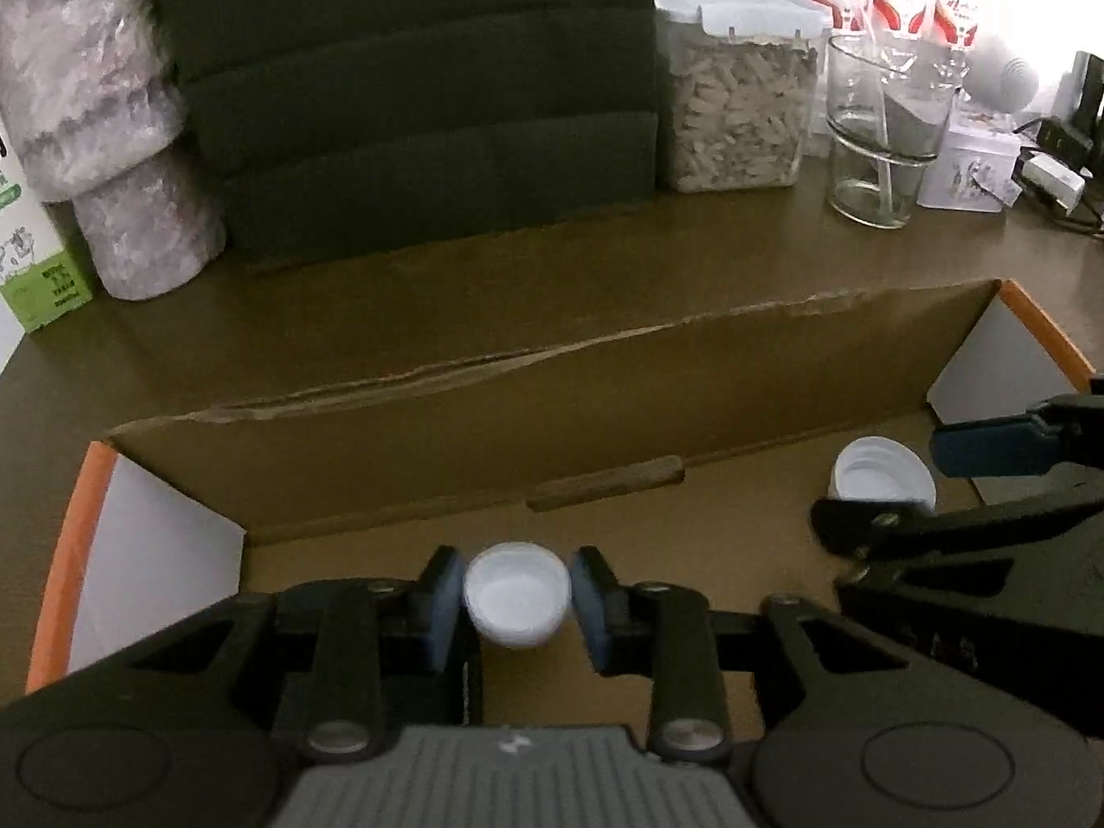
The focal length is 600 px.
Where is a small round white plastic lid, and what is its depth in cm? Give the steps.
Pixel: (515, 583)
Endpoints: (464, 595), (570, 595)
Span in the image = 570 - 464 = 106 px
Physical span ~ 2.3 cm
Distance from the camera = focal length * physical span / span in the image = 600 * 2.3 / 106 = 13.0 cm
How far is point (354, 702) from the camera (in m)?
0.066
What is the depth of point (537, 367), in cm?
17.1
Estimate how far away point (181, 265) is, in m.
0.349
